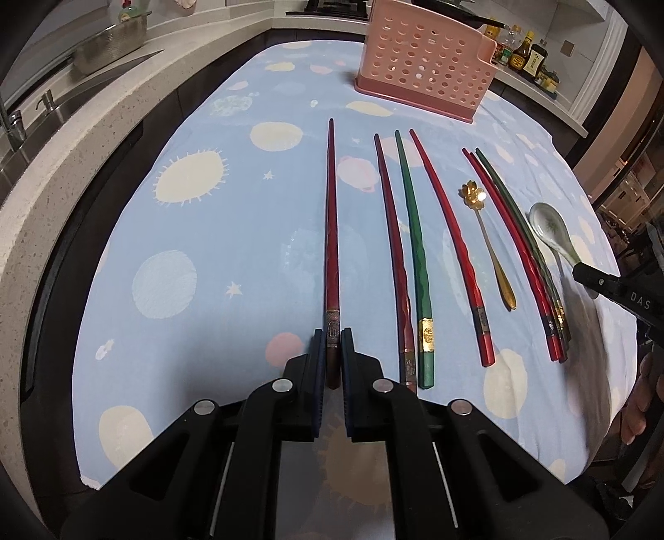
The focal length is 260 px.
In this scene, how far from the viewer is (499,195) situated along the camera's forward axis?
21.2 centimetres

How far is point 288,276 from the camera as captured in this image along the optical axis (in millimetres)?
146

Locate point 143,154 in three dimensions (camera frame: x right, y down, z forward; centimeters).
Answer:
(-21.0, -12.7, 20.4)

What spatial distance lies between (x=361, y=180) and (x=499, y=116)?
42.1 centimetres

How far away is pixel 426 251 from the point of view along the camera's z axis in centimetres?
16.6

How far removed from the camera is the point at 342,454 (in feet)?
0.337

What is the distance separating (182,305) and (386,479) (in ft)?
0.484

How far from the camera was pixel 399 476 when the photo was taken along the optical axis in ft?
0.130

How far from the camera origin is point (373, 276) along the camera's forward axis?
0.499 ft

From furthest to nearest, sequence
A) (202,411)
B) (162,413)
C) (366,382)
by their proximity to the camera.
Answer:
(162,413)
(366,382)
(202,411)

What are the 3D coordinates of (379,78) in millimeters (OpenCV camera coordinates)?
(62, -248, 261)

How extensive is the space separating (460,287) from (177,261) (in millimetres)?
186

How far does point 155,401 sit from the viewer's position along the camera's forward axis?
10.0 cm

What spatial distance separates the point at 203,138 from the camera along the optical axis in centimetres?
20.0

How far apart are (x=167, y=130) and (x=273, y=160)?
0.198m

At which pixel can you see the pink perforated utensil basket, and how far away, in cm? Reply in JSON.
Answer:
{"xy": [428, 62], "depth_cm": 22.6}

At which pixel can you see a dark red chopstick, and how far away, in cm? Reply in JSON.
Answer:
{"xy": [331, 224], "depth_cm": 16.5}

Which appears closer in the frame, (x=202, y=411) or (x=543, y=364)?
(x=202, y=411)
